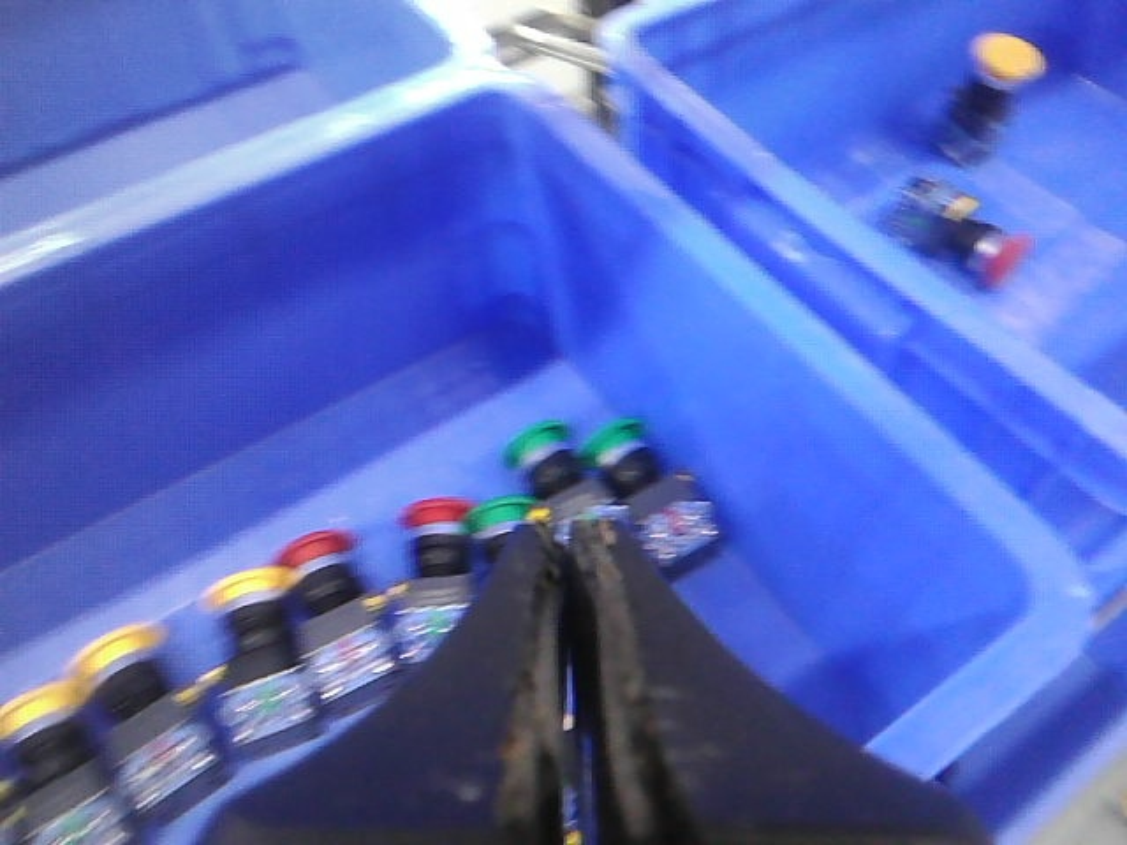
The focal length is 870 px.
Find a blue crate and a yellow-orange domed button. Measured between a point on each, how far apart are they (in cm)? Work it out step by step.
Blue crate: at (784, 113), depth ≈ 54.6 cm
Yellow-orange domed button: at (1011, 60), depth ≈ 55.0 cm
Difference in the image plane ≈ 14.7 cm
Depth difference = 55.0 − 54.6 = 0.4 cm
Distance = √(difference in the image plane² + depth difference²) = √(14.7² + 0.4²) = 14.7 cm
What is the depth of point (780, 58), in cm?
50.8
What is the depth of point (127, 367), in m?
0.376
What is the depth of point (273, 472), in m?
0.449
